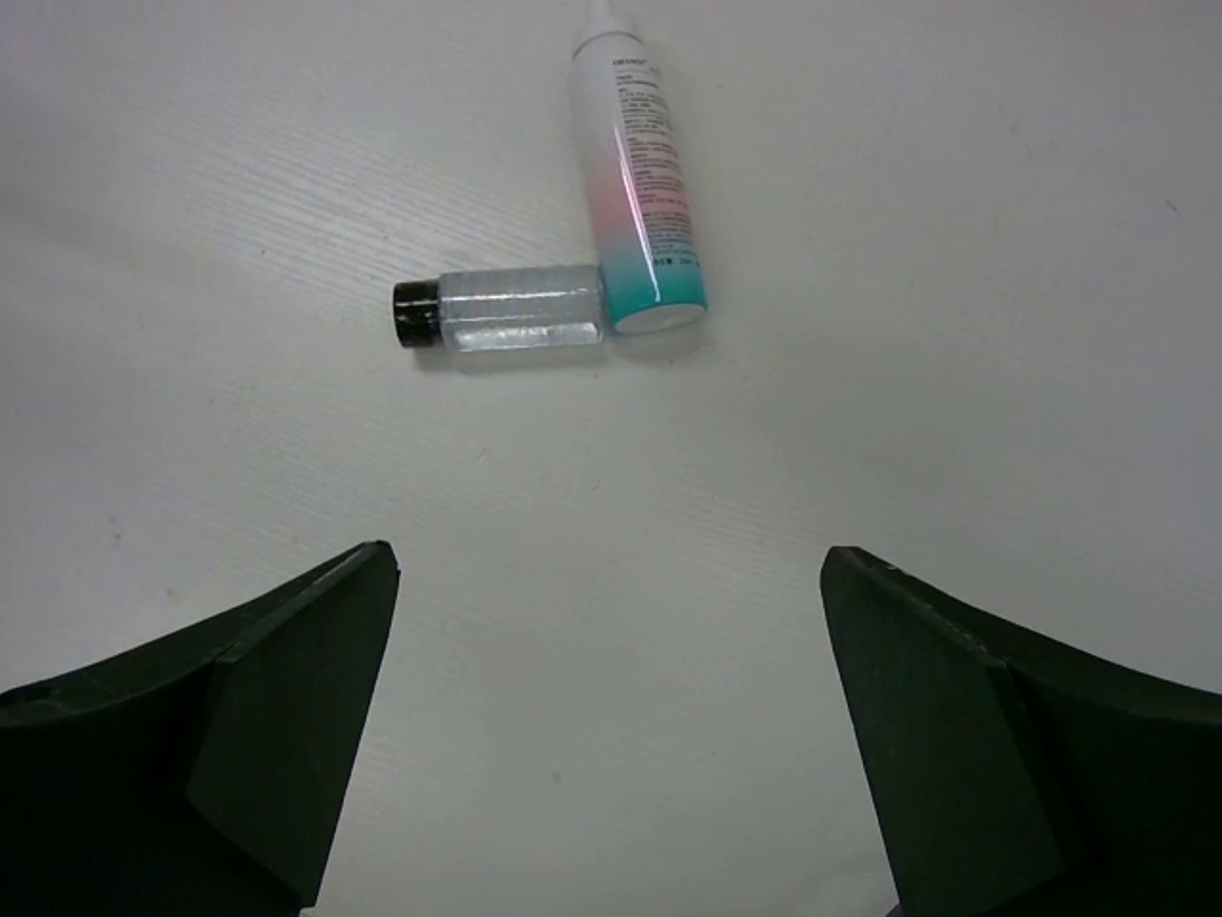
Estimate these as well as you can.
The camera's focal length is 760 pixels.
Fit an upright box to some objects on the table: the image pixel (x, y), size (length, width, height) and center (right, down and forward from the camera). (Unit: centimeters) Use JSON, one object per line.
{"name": "clear bottle black cap", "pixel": [417, 316], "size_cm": [2.5, 1.9, 3.0], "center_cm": [-8.4, -6.1, 33.4]}

